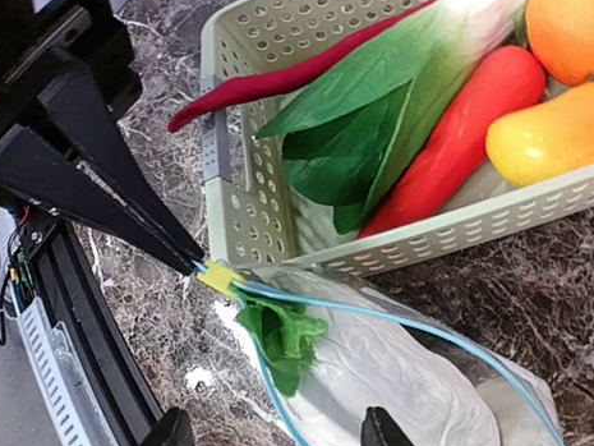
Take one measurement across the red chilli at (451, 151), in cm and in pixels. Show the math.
Actual span ~ 3.4 cm
Edges: (431, 133), (473, 172)
Apparent span = sqrt((473 - 431)**2 + (172 - 133)**2) = 57 px
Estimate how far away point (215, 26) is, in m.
0.305
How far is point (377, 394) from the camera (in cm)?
13.3
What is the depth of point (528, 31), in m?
0.229
